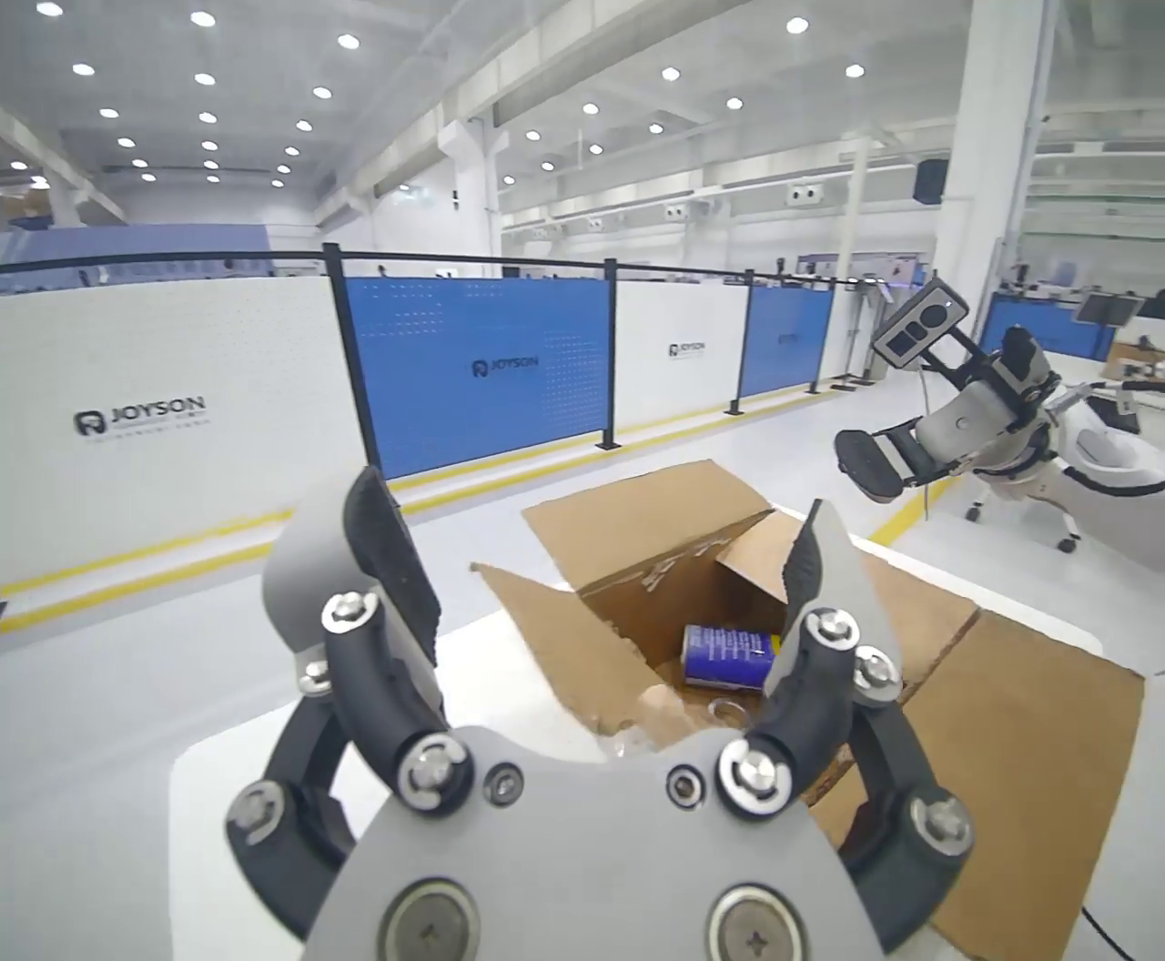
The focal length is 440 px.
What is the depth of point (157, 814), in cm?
87.5
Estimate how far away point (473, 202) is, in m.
6.566
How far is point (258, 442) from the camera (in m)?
1.747
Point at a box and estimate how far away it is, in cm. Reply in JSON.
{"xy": [1001, 692], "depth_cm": 28.8}
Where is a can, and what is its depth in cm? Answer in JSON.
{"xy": [728, 655], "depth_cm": 46.5}
